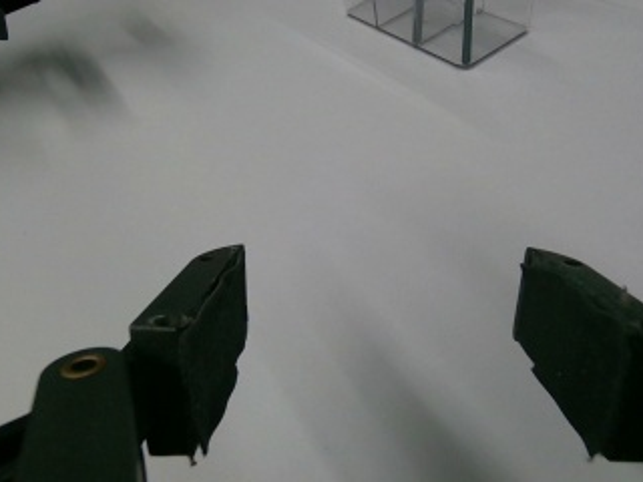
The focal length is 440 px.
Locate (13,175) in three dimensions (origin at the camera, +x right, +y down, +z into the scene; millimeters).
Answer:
(-209, -44, 303)

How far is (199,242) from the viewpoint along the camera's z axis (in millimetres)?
223

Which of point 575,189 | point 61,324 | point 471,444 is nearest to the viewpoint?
point 471,444

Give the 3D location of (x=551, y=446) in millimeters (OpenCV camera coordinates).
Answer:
(72, 64, 133)

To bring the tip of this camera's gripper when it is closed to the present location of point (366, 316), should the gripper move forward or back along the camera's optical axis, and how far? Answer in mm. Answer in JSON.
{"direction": "forward", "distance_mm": 63}

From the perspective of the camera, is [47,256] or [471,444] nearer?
[471,444]

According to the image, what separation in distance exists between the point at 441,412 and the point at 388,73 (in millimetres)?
208

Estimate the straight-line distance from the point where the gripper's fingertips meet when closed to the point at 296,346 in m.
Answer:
0.076

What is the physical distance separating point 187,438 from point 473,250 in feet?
0.471

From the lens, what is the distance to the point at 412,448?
14.2 centimetres

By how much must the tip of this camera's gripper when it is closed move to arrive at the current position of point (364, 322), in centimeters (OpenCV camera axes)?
(0.4, 2.6, 6.2)

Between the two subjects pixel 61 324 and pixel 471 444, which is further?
pixel 61 324

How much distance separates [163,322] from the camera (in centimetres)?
7.1

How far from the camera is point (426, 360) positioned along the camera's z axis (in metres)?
0.158

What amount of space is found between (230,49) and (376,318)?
264 millimetres

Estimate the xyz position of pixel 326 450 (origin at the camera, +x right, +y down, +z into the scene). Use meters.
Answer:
(0.002, 0.072, 0.148)

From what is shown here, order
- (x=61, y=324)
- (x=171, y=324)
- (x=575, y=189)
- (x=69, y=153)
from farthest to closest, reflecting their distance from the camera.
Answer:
(x=69, y=153) → (x=61, y=324) → (x=575, y=189) → (x=171, y=324)

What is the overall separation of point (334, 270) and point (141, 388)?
0.421ft

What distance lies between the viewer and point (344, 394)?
0.158m

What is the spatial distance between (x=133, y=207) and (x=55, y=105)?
16.7cm

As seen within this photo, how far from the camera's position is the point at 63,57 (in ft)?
1.316

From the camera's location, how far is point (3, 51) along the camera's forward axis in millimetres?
439

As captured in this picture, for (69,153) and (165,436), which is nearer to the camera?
(165,436)

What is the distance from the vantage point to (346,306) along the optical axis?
0.591 ft

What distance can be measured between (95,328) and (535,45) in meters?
0.288

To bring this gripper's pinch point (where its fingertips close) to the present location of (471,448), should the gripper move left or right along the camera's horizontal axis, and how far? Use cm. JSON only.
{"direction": "right", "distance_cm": 3.5}

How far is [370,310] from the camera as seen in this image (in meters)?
0.176
